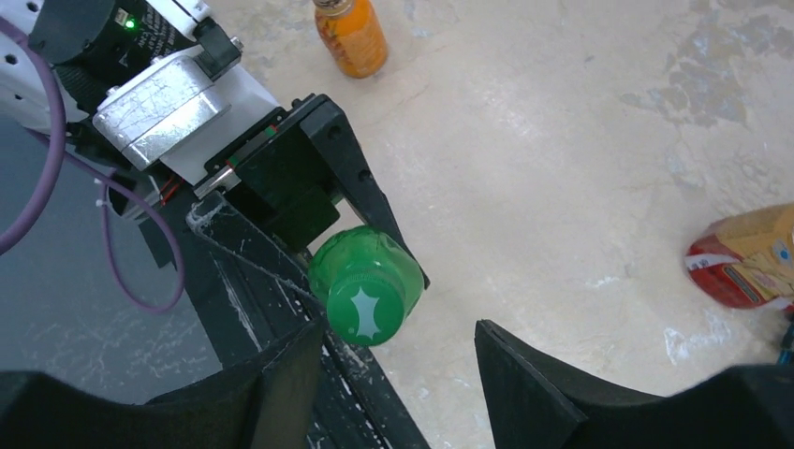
Towing the orange bottle at x=348, y=27 and the green bottle at x=365, y=273 away from the lens together, is the orange bottle at x=348, y=27 the trailing one?
=> No
Under the convention that brightness falls off with distance from the lens in a depth image, which object shows up more dimly, the orange bottle at x=348, y=27 or the green bottle at x=365, y=273?
=> The orange bottle
With y pointing up, when moving the mouse from the cap at x=365, y=304 to the orange bottle at x=348, y=27, is the vertical offset negative or positive?
=> Positive
